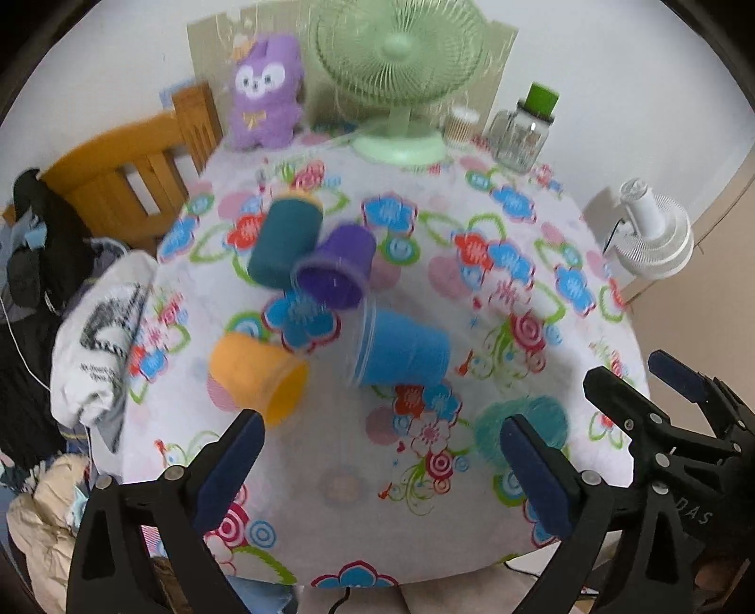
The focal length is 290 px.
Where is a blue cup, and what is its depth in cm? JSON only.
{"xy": [401, 350], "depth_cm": 23.1}
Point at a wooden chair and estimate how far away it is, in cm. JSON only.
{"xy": [163, 177], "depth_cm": 47.3}
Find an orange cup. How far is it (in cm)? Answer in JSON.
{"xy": [255, 373], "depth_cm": 20.6}
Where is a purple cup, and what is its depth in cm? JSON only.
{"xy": [338, 269], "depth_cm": 24.9}
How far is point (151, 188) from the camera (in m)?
0.489
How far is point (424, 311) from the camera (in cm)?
31.7
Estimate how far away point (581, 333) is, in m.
0.328
